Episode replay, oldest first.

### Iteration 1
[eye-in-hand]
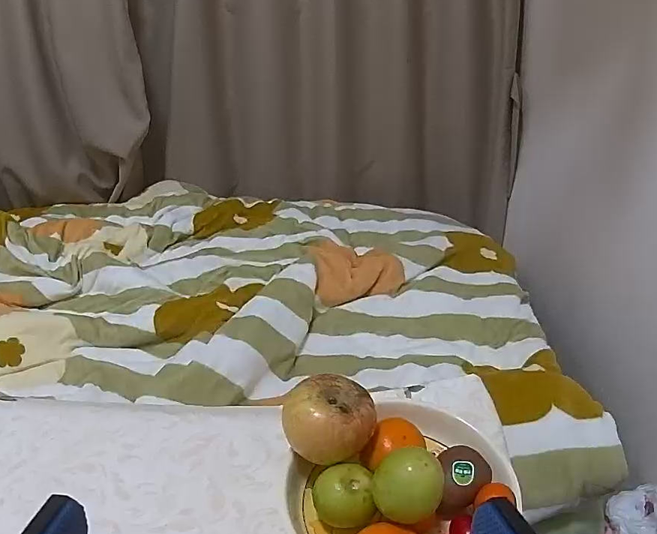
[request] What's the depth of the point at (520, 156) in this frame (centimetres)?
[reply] roughly 128.3cm
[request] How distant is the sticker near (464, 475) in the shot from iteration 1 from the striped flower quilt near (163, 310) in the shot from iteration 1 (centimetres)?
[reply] roughly 66.0cm

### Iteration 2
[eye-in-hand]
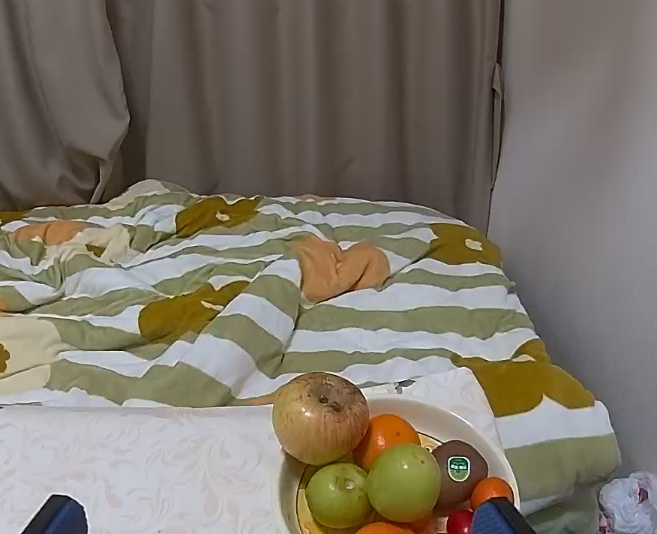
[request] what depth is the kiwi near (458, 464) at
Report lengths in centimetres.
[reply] roughly 32.5cm
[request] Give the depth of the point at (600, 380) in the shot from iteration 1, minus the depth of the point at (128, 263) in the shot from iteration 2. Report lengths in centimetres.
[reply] -16.6cm
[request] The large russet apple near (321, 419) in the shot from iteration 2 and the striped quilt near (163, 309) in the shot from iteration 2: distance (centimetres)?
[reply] roughly 58.6cm
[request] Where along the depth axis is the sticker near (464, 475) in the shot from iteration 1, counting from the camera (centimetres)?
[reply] roughly 32.2cm
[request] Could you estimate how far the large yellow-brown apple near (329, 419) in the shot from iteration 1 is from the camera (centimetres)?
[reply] roughly 31.6cm
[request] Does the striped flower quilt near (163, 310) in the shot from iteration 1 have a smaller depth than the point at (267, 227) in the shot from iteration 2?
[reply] yes
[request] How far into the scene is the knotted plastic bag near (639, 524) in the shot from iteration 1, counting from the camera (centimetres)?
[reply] roughly 56.8cm
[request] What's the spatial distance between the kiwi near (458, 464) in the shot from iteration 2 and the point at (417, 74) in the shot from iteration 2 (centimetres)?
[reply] roughly 129.6cm
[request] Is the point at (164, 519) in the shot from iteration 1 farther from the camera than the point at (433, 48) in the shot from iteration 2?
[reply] no
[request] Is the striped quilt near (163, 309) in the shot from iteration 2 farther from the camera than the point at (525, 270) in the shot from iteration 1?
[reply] no
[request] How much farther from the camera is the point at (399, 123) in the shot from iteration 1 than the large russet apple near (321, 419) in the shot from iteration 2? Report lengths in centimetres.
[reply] 109.1cm
